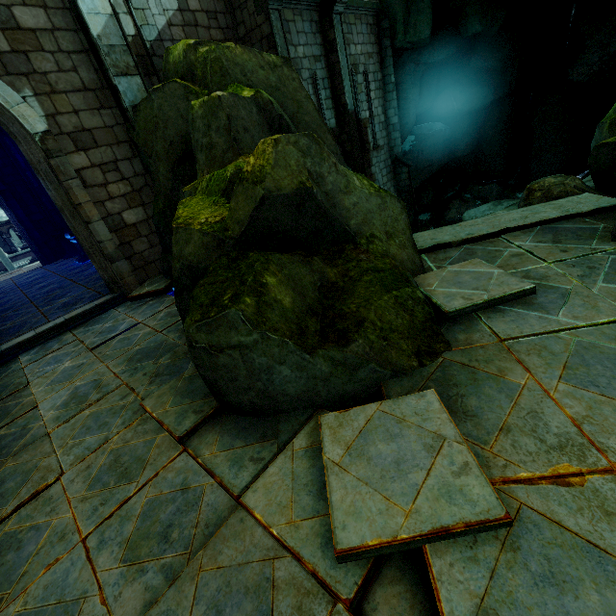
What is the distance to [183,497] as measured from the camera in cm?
254

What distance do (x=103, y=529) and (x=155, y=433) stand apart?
0.90 m

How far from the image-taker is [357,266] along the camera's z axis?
3.75 m

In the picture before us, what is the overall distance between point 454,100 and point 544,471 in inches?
887

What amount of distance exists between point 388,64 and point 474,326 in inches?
613

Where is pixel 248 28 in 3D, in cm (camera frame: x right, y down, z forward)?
(-182, -861, 948)

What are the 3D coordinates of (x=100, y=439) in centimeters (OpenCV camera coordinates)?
(-227, 144, 338)

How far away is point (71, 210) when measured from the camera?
21.2ft

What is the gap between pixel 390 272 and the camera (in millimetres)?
3750

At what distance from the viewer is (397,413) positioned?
8.05 feet

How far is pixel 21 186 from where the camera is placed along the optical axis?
45.3 ft

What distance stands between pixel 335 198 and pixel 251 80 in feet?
13.6

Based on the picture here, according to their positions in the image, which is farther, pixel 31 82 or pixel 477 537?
pixel 31 82

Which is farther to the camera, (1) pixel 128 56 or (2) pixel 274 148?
(1) pixel 128 56

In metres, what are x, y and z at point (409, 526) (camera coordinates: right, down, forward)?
(0.59, 1.26, 1.77)

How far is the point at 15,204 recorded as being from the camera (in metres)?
13.6

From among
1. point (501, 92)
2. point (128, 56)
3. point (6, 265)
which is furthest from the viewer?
point (6, 265)

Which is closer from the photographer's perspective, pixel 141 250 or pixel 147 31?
pixel 141 250

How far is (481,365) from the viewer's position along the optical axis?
2.76 meters

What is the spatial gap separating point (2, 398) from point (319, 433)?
17.0ft

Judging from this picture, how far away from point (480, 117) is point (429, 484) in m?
24.2

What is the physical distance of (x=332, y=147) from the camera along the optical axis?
276 inches

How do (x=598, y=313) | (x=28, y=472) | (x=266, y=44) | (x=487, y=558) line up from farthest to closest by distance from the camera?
(x=266, y=44)
(x=28, y=472)
(x=598, y=313)
(x=487, y=558)
